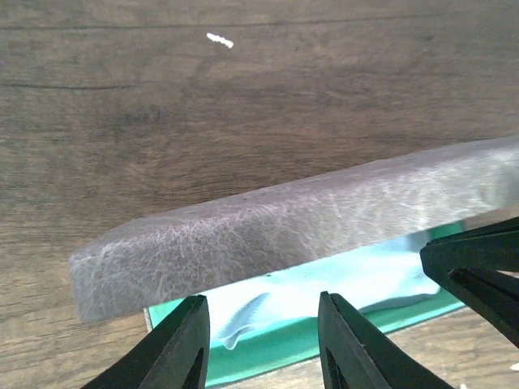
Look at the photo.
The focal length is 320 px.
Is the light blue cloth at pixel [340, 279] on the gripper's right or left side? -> right
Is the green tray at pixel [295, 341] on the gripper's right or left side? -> right
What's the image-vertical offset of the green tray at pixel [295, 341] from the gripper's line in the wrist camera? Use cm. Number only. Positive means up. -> -5.6
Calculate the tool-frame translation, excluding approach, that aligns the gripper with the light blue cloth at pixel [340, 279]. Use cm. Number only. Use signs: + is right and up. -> (3.9, -3.5)
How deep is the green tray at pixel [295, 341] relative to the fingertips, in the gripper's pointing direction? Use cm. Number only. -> 3.7
